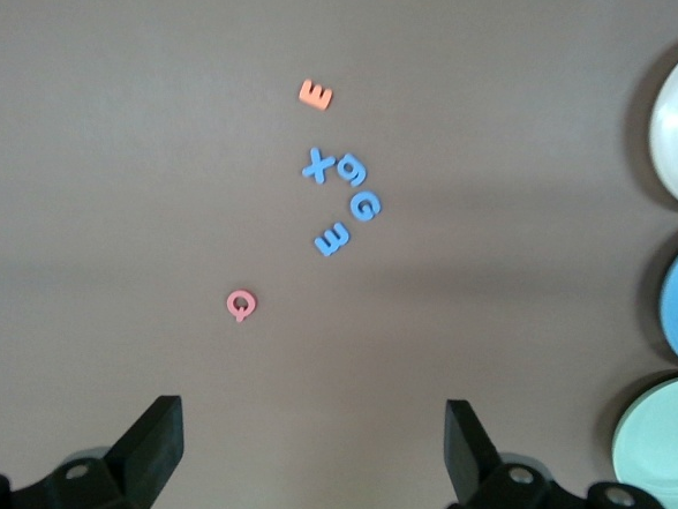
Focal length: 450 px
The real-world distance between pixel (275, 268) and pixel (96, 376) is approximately 10.5 in.
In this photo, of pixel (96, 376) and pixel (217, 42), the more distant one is pixel (96, 376).
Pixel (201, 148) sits 19.4 in from the camera.
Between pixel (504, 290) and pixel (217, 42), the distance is 16.7 in.
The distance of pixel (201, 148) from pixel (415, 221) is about 10.0 in.
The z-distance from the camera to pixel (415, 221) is 20.1 in.
